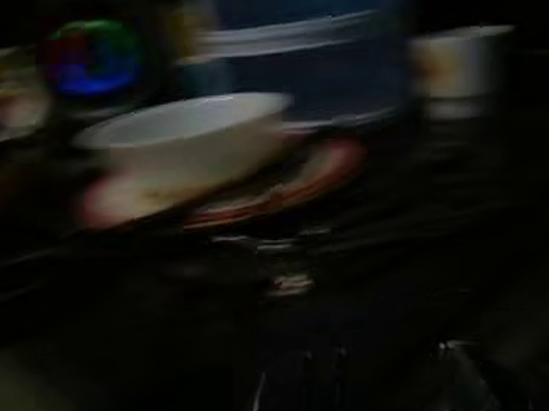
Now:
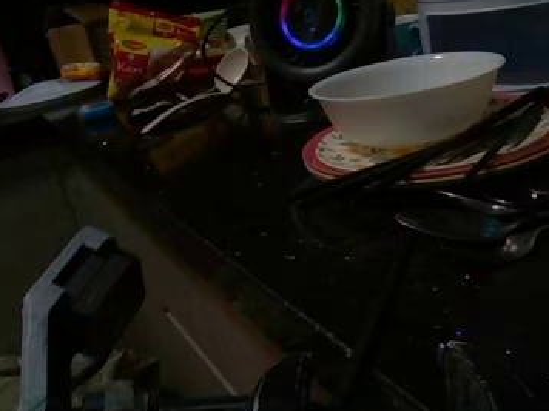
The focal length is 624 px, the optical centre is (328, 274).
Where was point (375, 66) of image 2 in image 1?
[164, 109]
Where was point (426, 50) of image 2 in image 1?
[214, 90]
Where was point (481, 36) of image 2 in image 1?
[266, 76]
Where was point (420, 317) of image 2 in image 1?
[201, 366]
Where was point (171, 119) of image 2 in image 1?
out of view
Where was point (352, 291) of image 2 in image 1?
[136, 345]
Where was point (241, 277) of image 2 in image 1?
[21, 341]
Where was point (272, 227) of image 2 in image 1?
[57, 282]
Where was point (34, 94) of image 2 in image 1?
out of view
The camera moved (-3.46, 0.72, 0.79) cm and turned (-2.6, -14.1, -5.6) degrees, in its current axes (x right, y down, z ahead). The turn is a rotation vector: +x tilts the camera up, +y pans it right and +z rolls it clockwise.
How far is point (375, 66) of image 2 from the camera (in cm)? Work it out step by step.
Same point in image 1: (164, 109)
Lens distortion: small
With the camera's turn undone = (164, 109) rotated by (2.6, 14.1, 5.6) degrees = (338, 76)
Parallax in x = 338 - 375 = -37 px
Pixels from centre = 338 - 328 = 10 px
Depth = (focal length · move right - pixels from centre · move ahead) / parallax = (624 · (-3.46) - 10 · 0.79) / (-37) = (-2159.04 - 7.9) / (-37) = -2166.94 / (-37) = 58.6 cm
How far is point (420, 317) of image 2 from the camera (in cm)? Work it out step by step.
Same point in image 1: (201, 366)
Lens distortion: small
With the camera's turn undone = (201, 366) rotated by (2.6, 14.1, 5.6) degrees = (350, 330)
Parallax in x = 350 - 420 = -70 px
Pixels from centre = 350 - 328 = 22 px
Depth = (focal length · move right - pixels from centre · move ahead) / parallax = (624 · (-3.46) - 22 · 0.79) / (-70) = (-2159.04 - 17.38) / (-70) = -2176.42 / (-70) = 31.1 cm
